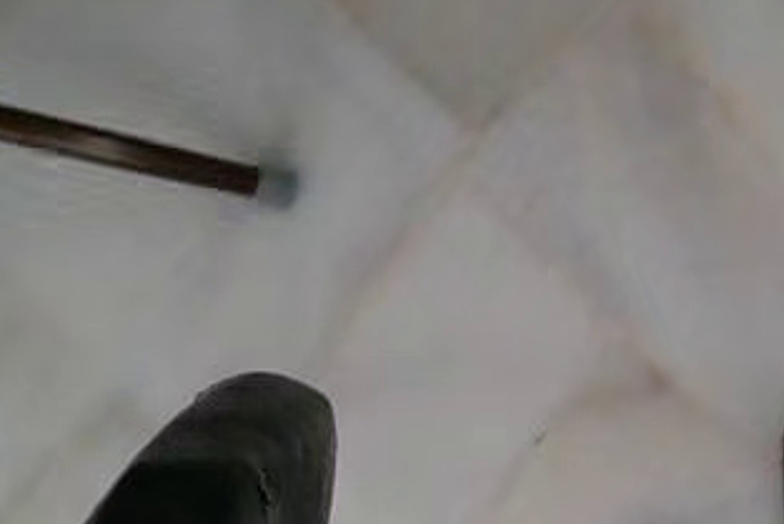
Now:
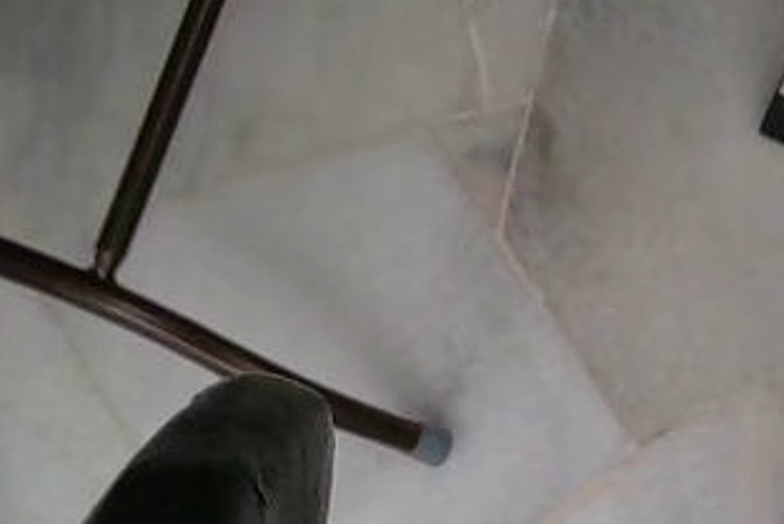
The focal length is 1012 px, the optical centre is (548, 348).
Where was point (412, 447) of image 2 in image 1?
[254, 189]
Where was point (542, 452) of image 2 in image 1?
[388, 165]
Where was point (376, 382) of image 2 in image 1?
[212, 135]
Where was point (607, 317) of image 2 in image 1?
[414, 14]
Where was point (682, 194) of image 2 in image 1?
out of view
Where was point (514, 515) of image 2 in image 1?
[379, 234]
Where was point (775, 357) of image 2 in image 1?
[585, 3]
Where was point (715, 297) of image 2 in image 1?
out of view
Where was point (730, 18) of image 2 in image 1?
out of view
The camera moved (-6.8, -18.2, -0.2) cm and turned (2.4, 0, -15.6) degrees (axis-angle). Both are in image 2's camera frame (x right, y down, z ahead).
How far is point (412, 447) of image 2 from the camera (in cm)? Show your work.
Same point in image 1: (254, 189)
Lens distortion: small
With the camera's turn undone = (254, 189) rotated by (-2.4, 0, 15.6) degrees = (304, 159)
Shift in y = 159 - 447 = -288 px
Pixels from centre = 159 - 348 = -189 px
Depth = (focal length · move down - pixels from centre · move ahead) / shift = (1012 · (-18.2) - (-189) · (-0.2)) / (-288) = (-18418.4 - 37.8) / (-288) = -18456.2 / (-288) = 64.1 cm
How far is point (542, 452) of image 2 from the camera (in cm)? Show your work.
Same point in image 1: (388, 165)
Lens distortion: small
With the camera's turn undone = (388, 165) rotated by (-2.4, 0, 15.6) degrees = (438, 172)
Shift in y = 172 - 452 = -280 px
Pixels from centre = 172 - 348 = -176 px
Depth = (focal length · move down - pixels from centre · move ahead) / shift = (1012 · (-18.2) - (-176) · (-0.2)) / (-280) = (-18418.4 - 35.2) / (-280) = -18453.6 / (-280) = 65.9 cm
